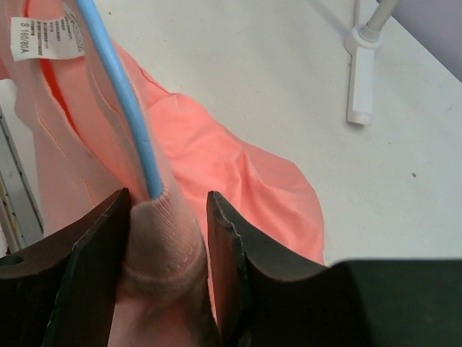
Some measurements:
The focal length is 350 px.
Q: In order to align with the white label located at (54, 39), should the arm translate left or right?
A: left
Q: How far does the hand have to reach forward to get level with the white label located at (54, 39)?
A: 6.0 centimetres
